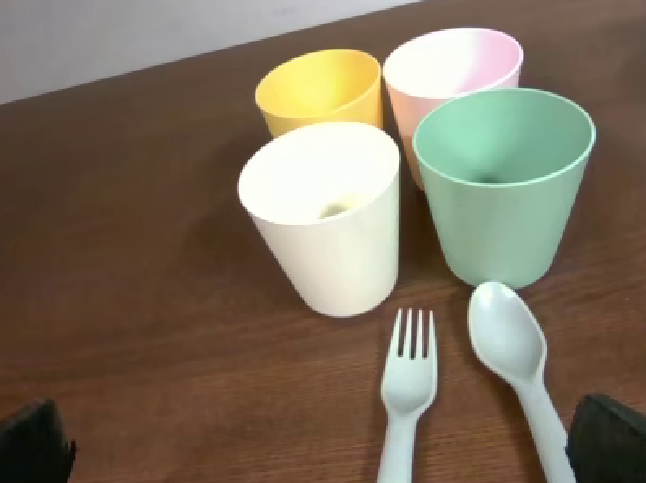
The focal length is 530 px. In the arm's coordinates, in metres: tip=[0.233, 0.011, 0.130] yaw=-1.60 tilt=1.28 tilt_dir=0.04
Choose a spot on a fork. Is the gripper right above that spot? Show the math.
Fork: pixel (411, 365)
Spot straight below the gripper: below the image
Offset right in the image ~ 0.014 m
Offset up in the image ~ 0.096 m
Image right, in the arm's axes = (cos(yaw), sin(yaw)) = (cos(-1.60), sin(-1.60)) = (-0.029, -1.000)
Image up, in the arm's axes = (-sin(yaw), cos(yaw)) = (1.000, -0.029)
Move = offset right * image right + offset up * image up = 0.014 * (-0.029, -1.000) + 0.096 * (1.000, -0.029) = (0.096, -0.017) m
Target = tip + move = (0.233, 0.011) + (0.096, -0.017) = (0.329, -0.006) m
Length of the move = sqrt(0.096**2 + (-0.017)**2) = 0.097 m
Lined up (within 0.02 m)? 0.097 >= 0.02, so no
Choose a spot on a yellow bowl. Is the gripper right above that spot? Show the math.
Yellow bowl: pixel (320, 86)
Spot straight below the gripper: below the image
Offset right in the image ~ -0.019 m
Offset up in the image ~ 0.275 m
Image right, in the arm's axes = (cos(yaw), sin(yaw)) = (cos(-1.60), sin(-1.60)) = (-0.029, -1.000)
Image up, in the arm's axes = (-sin(yaw), cos(yaw)) = (1.000, -0.029)
Move = offset right * image right + offset up * image up = -0.019 * (-0.029, -1.000) + 0.275 * (1.000, -0.029) = (0.276, 0.011) m
Target = tip + move = (0.233, 0.011) + (0.276, 0.011) = (0.509, 0.022) m
Length of the move = sqrt(0.276**2 + 0.011**2) = 0.276 m
Lined up (within 0.02 m)? 0.276 >= 0.02, so no
